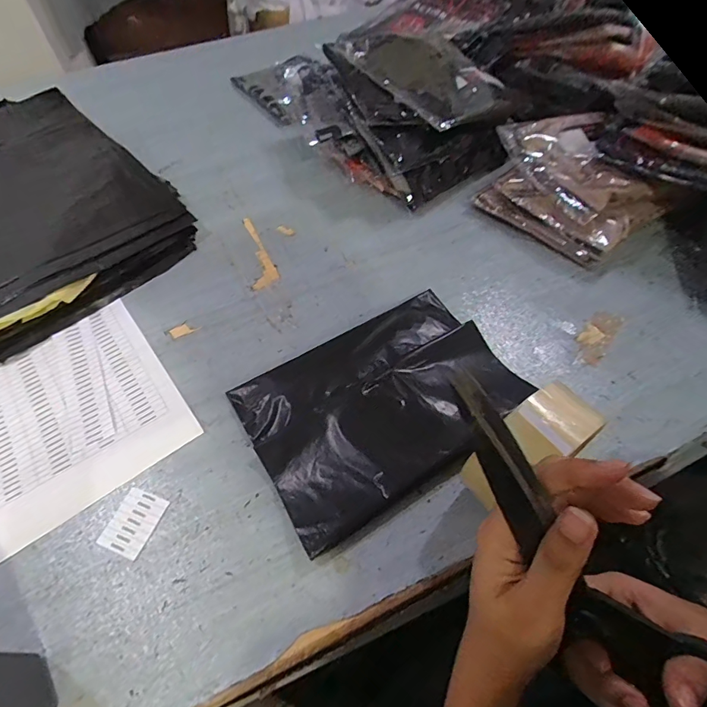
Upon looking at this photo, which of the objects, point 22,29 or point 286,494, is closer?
point 286,494

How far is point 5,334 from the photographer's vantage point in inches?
20.29

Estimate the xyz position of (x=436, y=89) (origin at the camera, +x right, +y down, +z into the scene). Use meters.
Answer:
(0.117, -0.371, 0.610)

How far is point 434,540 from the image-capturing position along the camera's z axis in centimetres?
38.2

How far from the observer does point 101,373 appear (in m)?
0.505

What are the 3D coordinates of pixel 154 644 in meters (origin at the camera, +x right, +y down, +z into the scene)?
(-0.161, 0.236, 0.351)

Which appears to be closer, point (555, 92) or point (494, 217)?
point (494, 217)

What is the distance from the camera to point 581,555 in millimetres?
182

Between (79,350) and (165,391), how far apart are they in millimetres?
136

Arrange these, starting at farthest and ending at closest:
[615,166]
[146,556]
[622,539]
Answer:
[622,539] → [615,166] → [146,556]

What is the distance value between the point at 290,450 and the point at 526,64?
817 millimetres

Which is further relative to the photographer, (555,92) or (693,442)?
(555,92)

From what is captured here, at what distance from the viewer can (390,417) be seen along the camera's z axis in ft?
1.425

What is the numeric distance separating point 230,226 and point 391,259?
248mm

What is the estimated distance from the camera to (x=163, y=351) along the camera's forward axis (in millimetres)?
522

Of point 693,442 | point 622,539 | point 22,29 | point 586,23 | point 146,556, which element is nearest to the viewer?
point 146,556

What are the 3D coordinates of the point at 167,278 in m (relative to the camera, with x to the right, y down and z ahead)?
(-0.255, -0.102, 0.596)

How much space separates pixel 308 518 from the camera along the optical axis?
15.30 inches

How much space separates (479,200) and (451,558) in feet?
1.640

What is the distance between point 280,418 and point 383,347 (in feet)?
0.448

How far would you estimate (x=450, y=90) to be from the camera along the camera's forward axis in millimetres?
625

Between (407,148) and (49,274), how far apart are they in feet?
1.678

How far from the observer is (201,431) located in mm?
458
